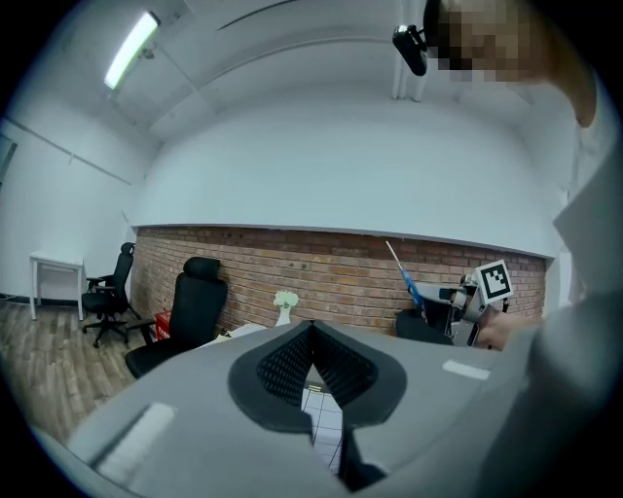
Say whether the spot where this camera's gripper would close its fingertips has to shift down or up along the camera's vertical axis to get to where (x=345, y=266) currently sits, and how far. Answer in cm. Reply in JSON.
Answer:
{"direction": "down", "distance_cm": 5.6}

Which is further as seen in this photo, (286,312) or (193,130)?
(193,130)

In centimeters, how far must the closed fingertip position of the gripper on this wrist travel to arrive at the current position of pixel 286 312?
75.2

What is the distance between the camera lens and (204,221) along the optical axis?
102.3 centimetres

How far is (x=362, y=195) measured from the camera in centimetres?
79.6

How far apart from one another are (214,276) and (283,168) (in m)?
0.92

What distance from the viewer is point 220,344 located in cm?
6.7

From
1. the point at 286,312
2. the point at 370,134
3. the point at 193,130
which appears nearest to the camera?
the point at 286,312

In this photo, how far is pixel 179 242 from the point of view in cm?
126.0

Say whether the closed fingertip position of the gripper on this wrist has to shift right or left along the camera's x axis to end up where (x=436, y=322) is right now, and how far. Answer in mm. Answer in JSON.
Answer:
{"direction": "right", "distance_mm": 241}

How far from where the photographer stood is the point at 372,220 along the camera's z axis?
2.497ft

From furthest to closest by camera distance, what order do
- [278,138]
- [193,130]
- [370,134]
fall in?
1. [193,130]
2. [278,138]
3. [370,134]

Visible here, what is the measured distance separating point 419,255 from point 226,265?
137.7 centimetres

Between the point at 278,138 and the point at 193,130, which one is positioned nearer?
the point at 278,138

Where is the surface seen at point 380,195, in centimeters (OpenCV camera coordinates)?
(40.1, -30.8, 77.5)

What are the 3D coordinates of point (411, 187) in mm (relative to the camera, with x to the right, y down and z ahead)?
(602, -366, 742)

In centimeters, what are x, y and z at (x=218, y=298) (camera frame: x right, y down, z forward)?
(-65.7, 35.8, 92.3)

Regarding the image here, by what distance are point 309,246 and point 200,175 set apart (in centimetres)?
130.2

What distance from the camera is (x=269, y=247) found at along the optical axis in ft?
3.32

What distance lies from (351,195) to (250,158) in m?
0.87

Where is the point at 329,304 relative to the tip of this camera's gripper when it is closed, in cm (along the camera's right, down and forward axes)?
(10.9, 29.5, 75.3)

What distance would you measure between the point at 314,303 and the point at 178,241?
155.0 cm

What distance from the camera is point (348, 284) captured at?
2.824 feet

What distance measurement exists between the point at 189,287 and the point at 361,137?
1.72 m

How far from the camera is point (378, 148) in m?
0.83

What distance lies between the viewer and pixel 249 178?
99.2cm
